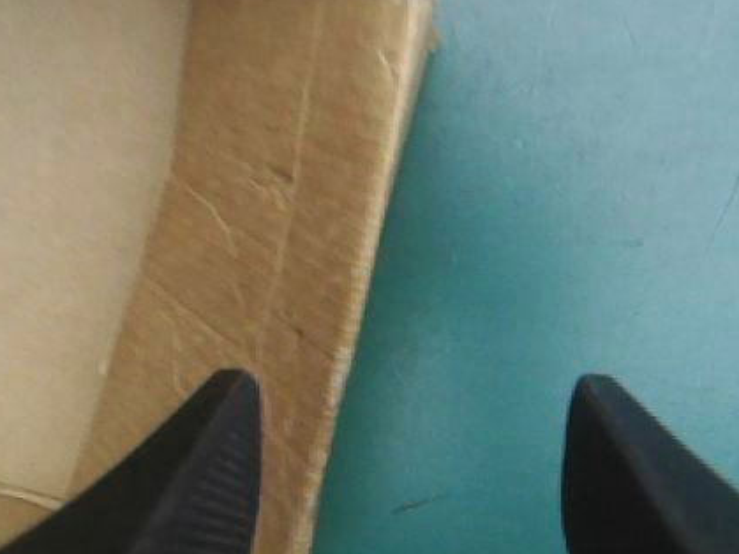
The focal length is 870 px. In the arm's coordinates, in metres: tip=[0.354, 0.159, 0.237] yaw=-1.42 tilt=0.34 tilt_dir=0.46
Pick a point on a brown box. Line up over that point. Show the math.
Brown box: at (18, 177)
Where the gripper would land: (456, 291)
Error right in the picture ≈ -0.138 m
Error up in the picture ≈ 0.033 m
Picture right, in the arm's axes = (cos(yaw), sin(yaw)) = (cos(-1.42), sin(-1.42)) = (0.150, -0.989)
Picture up, in the arm's axes = (-sin(yaw), cos(yaw)) = (0.989, 0.150)
Move = error right * picture right + error up * picture up = -0.138 * (0.150, -0.989) + 0.033 * (0.989, 0.150) = (0.012, 0.141) m
New position = tip + move = (0.354, 0.159) + (0.012, 0.141) = (0.366, 0.300) m
Length of the move = sqrt(0.012^2 + 0.141^2) = 0.142 m
Lined up before moving (within 0.02 m)? 0.142 >= 0.02, so no
